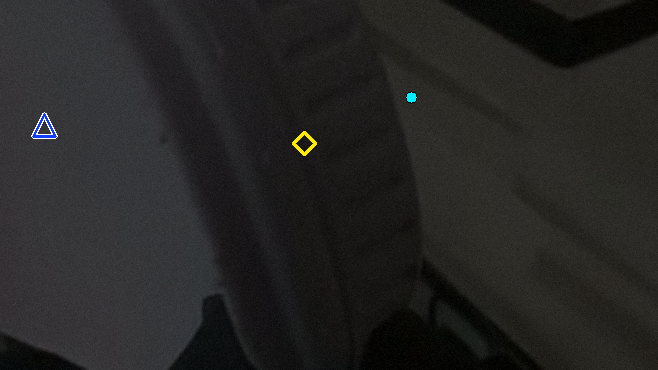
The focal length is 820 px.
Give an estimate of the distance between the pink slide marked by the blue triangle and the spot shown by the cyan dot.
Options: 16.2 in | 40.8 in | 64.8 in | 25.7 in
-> 16.2 in
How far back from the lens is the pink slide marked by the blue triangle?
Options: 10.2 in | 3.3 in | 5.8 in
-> 5.8 in
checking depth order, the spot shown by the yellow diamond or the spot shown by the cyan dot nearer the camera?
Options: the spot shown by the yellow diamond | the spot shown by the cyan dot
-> the spot shown by the yellow diamond
